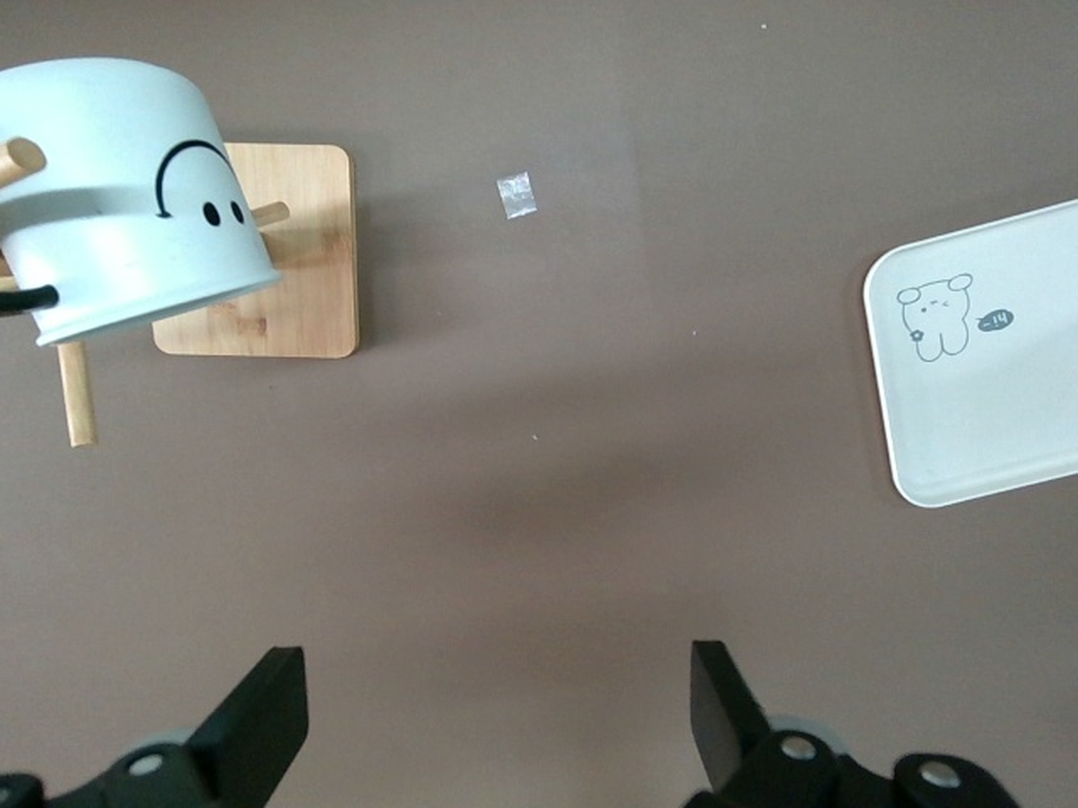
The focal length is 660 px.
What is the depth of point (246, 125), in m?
0.489
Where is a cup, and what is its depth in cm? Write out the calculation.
Position in the image: (127, 192)
Opposite edges: (75, 60), (157, 318)
Size in the image = sqrt((157 - 75)^2 + (318 - 60)^2) = 271 px
Physical size: about 8.9 cm
Distance from the camera = focal length * physical size / size in the image = 660 * 8.9 / 271 = 21.7 cm
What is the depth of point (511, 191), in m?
0.498
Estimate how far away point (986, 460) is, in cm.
53.6
